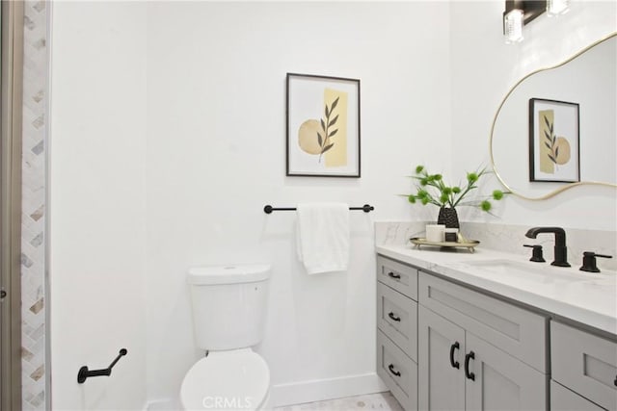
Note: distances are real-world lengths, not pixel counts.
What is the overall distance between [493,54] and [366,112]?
2.31 feet

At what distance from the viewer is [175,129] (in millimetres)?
1423

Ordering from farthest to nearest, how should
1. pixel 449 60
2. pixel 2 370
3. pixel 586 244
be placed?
pixel 449 60, pixel 586 244, pixel 2 370

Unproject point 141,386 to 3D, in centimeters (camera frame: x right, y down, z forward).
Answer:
(-80, 86, 134)

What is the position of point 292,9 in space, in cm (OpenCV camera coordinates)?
(-9, -109, 156)

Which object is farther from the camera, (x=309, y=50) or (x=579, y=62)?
(x=309, y=50)

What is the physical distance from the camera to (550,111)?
1.22 m

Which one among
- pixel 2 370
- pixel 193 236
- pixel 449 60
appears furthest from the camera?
pixel 449 60

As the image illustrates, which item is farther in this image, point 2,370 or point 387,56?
point 387,56

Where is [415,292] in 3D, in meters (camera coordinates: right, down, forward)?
(0.48, 0.38, 1.24)

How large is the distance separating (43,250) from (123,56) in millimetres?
873

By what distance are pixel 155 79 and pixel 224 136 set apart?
0.42 meters

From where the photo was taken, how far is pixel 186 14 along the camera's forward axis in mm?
1437

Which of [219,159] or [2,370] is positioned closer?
[2,370]

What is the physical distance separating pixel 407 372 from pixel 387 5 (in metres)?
2.01

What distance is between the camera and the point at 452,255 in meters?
1.31

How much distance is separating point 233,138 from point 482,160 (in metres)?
1.37

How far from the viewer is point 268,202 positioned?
59.6 inches

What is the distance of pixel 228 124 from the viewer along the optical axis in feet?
4.84

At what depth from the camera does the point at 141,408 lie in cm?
133

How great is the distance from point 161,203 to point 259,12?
115 cm

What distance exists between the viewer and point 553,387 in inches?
27.0

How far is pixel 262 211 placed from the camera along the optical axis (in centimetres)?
151
